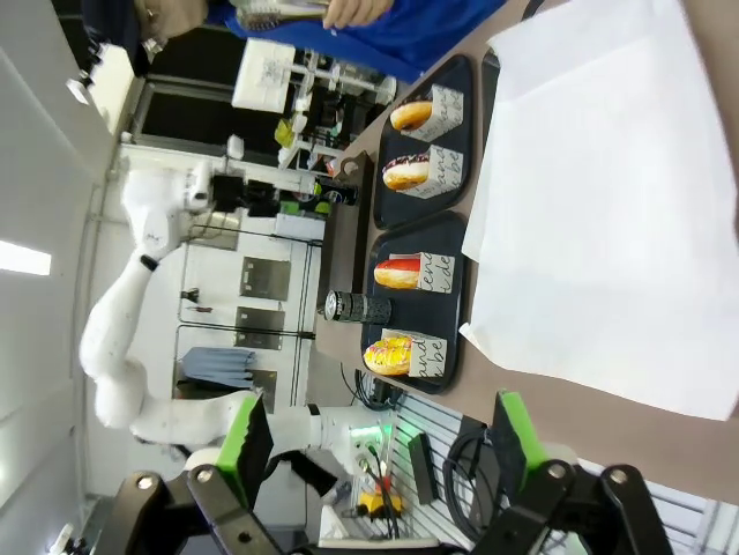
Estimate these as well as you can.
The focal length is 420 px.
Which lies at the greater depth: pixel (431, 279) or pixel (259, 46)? pixel (259, 46)
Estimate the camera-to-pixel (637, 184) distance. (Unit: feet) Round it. approximately 1 ft
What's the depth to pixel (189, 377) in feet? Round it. approximately 13 ft
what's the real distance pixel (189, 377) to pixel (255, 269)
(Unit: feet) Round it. approximately 4 ft
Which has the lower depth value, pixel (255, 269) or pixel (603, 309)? pixel (603, 309)
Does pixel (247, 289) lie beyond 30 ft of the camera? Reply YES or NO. NO
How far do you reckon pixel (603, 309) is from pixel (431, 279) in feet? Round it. approximately 1 ft
